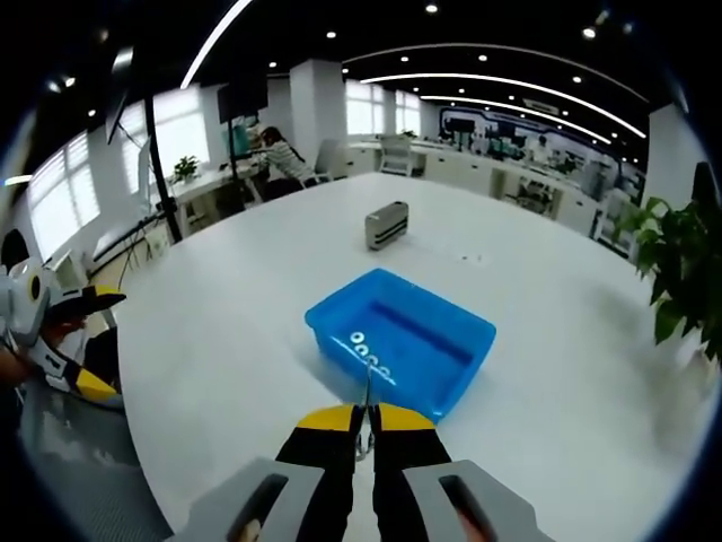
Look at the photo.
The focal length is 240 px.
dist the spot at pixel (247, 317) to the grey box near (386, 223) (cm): 29
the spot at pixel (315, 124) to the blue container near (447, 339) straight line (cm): 420
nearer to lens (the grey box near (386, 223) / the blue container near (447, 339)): blue container
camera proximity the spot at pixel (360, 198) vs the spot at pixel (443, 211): spot at pixel (443, 211)
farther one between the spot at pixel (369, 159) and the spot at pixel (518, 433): spot at pixel (369, 159)
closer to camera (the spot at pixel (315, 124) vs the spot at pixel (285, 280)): spot at pixel (285, 280)
